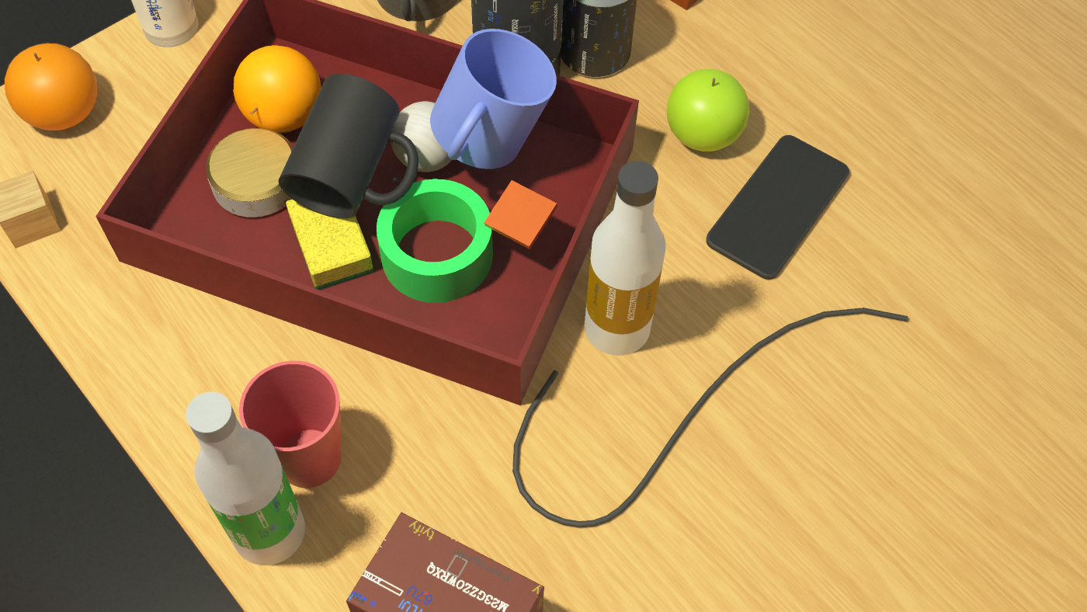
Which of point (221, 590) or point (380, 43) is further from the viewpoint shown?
point (221, 590)

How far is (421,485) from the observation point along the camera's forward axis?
1.060 metres

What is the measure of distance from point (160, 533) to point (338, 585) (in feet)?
2.778

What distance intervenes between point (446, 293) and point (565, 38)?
303mm

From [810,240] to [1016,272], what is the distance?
19.3 cm

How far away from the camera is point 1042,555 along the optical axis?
3.409 ft

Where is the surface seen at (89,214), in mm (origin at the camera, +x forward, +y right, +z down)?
(1190, -430, -86)

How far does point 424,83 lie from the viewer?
1.269 metres

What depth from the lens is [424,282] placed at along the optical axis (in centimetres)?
111.5

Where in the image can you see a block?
(26, 210)

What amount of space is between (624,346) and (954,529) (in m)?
0.316

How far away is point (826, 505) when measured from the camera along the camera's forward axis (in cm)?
105.8

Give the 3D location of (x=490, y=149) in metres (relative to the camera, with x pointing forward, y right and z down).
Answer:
(1.135, -0.048, -0.141)

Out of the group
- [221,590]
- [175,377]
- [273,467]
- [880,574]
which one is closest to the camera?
[273,467]

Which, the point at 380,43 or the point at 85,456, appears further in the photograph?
the point at 85,456

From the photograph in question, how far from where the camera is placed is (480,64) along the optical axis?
3.821 feet

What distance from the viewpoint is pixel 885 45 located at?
131.1 cm

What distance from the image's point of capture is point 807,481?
1068 mm
